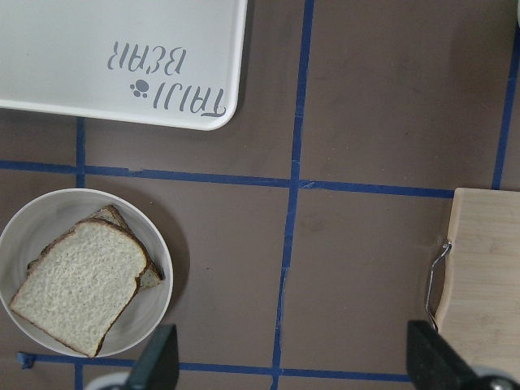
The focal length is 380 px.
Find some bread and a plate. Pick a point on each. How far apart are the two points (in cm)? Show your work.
Bread: at (82, 282), depth ≈ 40.7 cm
Plate: at (53, 213), depth ≈ 43.2 cm
Gap across the image ≈ 8.6 cm
Depth gap = 43.2 - 40.7 = 2.5 cm
Distance = √(gap across the image² + depth gap²) = √(8.6² + 2.5²) = 9.0 cm
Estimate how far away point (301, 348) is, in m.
0.466
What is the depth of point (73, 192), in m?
0.411
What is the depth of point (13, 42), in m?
0.404
